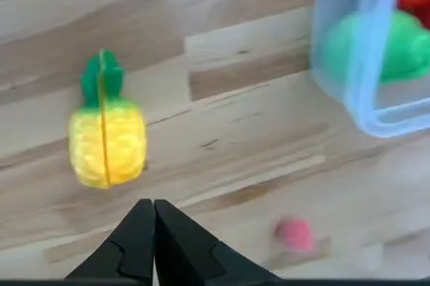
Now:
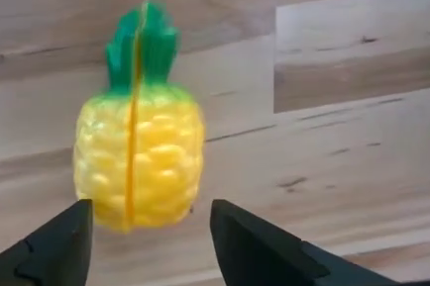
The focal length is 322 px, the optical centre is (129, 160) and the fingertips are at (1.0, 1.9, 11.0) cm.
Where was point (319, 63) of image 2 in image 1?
[215, 68]
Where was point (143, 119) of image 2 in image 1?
[109, 122]
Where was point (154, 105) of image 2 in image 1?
[114, 113]
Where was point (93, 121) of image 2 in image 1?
[80, 126]
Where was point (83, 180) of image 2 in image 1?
[78, 161]
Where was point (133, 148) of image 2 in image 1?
[105, 139]
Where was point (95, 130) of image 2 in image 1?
[82, 131]
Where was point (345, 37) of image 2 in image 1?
[228, 51]
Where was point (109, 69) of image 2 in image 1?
[83, 90]
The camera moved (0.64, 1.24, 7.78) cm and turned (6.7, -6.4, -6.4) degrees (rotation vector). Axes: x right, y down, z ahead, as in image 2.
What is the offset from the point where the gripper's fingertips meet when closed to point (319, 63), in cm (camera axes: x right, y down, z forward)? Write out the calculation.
In image 1: (215, 68)
Lens distortion: small
With the camera's turn undone = (215, 68) rotated by (-6.7, 6.4, 6.4) degrees = (260, 117)
Disparity in x = 260 − 319 = -59 px
Pixels from centre = 260 − 129 = 131 px
Depth = (focal length × move right − pixels from centre × move ahead) / disparity = (322 × 0.64 − 131 × 7.78) / (-59) = (206.08 − 1019.18) / (-59) = -813.1 / (-59) = 13.8 cm
Right of the camera = (x − centre x) × depth / focal length = (319 − 129) × 13.8 / 322 = 8.1 cm
Down from the camera = (y − centre y) × depth / focal length = (63 − 160) × 13.8 / 322 = -4.2 cm
Offset = (right, down, depth) − fingertips = (8.1, -4.2, 13.8) − (1.0, 1.9, 11.0) = (7.1, -6.1, 2.8) cm
Would the fingertips close on that exact spot? no
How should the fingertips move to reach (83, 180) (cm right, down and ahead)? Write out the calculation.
In image 1: (78, 161)
Lens distortion: small
With the camera's turn undone = (78, 161) rotated by (-6.7, 6.4, 6.4) degrees = (112, 195)
Disparity in x = 112 − 83 = 29 px
Pixels from centre = 112 − 129 = -17 px
Depth = (focal length × move right − pixels from centre × move ahead) / disparity = (322 × 0.64 − (-17) × 7.78) / 29 = (206.08 − (-132.26)) / 29 = 338.34 / 29 = 11.7 cm
Right of the camera = (x − centre x) × depth / focal length = (83 − 129) × 11.7 / 322 = -1.7 cm
Down from the camera = (y − centre y) × depth / focal length = (180 − 160) × 11.7 / 322 = 0.7 cm
Offset = (right, down, depth) − fingertips = (-1.7, 0.7, 11.7) − (1.0, 1.9, 11.0) = (-2.7, -1.2, 0.7) cm
Would the fingertips close on that exact spot? maybe
